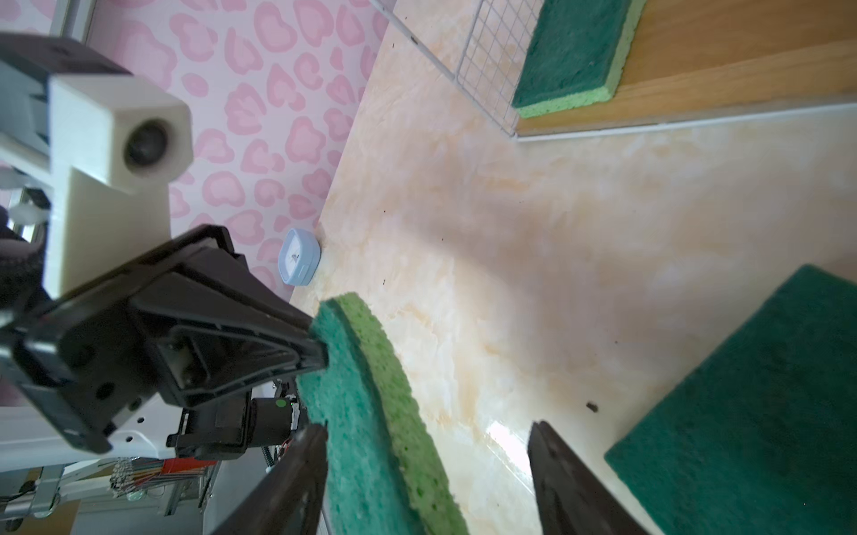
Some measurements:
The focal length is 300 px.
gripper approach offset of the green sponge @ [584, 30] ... 18.4 centimetres
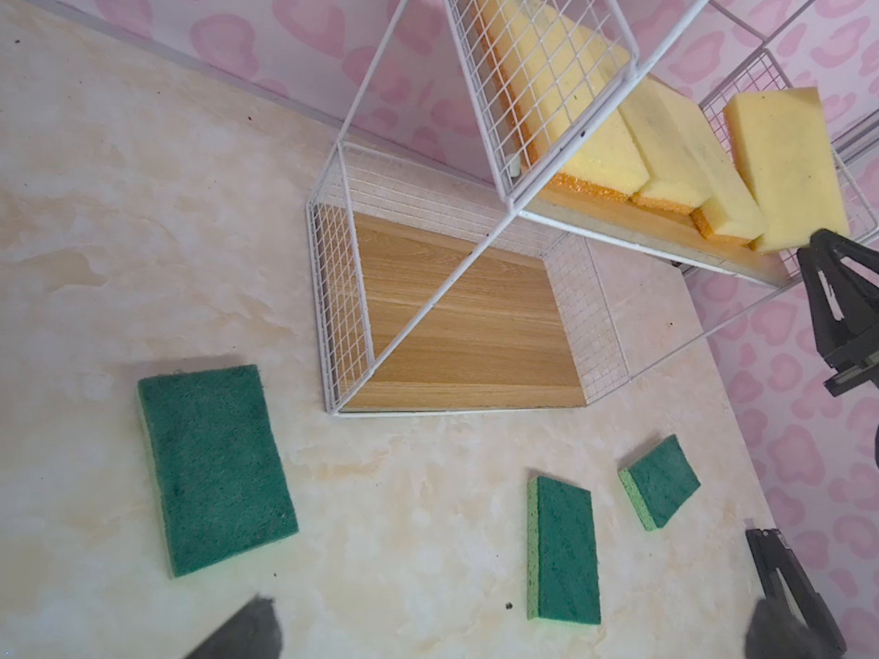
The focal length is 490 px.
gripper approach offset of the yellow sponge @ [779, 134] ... 34.0 centimetres
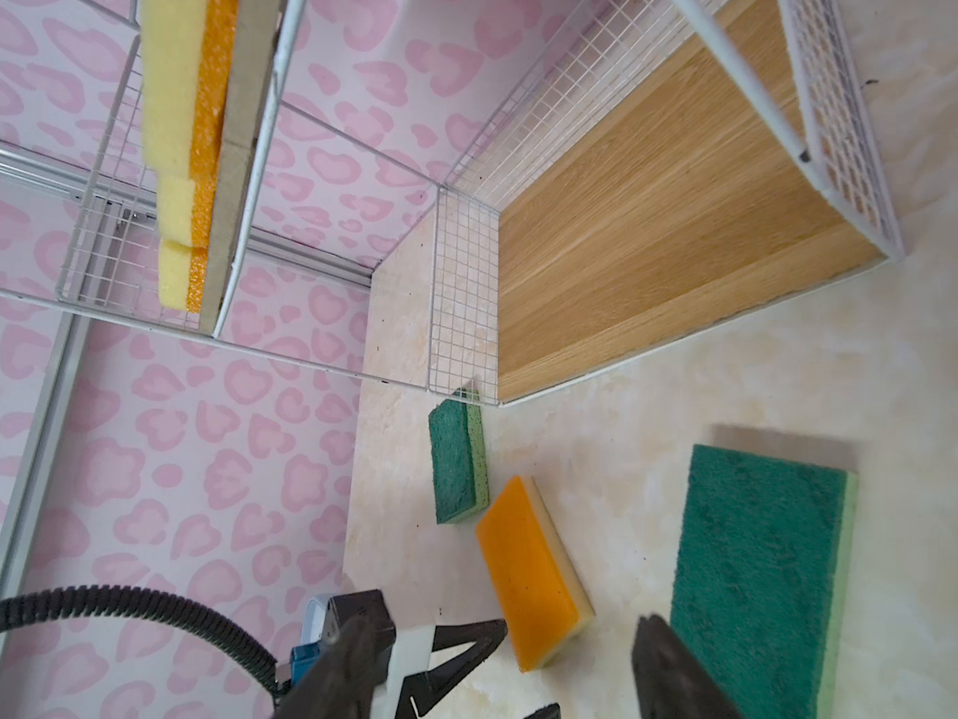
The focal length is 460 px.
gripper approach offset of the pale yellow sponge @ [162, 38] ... 9.0 centimetres
